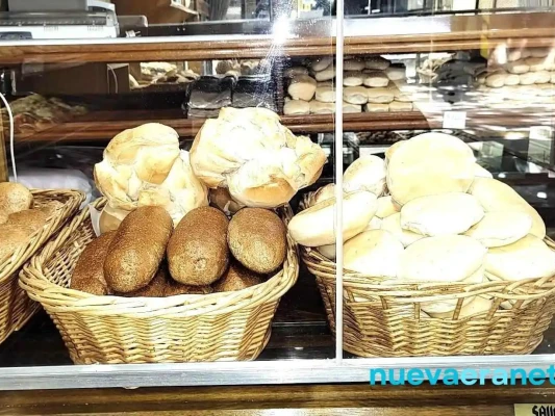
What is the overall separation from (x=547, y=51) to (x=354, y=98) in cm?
72

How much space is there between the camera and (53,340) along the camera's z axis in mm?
1135

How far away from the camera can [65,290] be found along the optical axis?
98cm

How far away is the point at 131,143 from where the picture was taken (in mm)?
1255

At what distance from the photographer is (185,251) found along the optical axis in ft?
3.44

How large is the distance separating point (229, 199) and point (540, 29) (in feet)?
4.78

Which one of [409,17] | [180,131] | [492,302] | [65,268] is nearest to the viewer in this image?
[492,302]

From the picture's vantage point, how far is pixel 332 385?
110cm

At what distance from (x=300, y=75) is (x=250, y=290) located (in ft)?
2.88

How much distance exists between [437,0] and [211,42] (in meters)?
1.07

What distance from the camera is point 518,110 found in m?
2.35

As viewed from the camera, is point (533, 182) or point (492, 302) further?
point (533, 182)

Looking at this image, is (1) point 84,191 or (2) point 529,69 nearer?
(1) point 84,191

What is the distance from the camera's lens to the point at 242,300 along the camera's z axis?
98 centimetres

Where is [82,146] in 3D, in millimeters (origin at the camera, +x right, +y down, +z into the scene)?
(-659, -210, 2119)

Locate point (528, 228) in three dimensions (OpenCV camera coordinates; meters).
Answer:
(0.41, 0.03, 1.06)

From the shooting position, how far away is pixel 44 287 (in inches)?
39.1

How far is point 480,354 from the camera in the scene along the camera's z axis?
104 cm

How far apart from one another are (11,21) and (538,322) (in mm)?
1799

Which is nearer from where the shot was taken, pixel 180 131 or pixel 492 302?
pixel 492 302

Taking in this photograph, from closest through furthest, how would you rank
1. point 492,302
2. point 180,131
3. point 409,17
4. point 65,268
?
point 492,302
point 65,268
point 180,131
point 409,17

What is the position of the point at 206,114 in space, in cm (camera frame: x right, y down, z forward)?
(-21, -27, 185)

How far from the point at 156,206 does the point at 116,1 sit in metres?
1.28
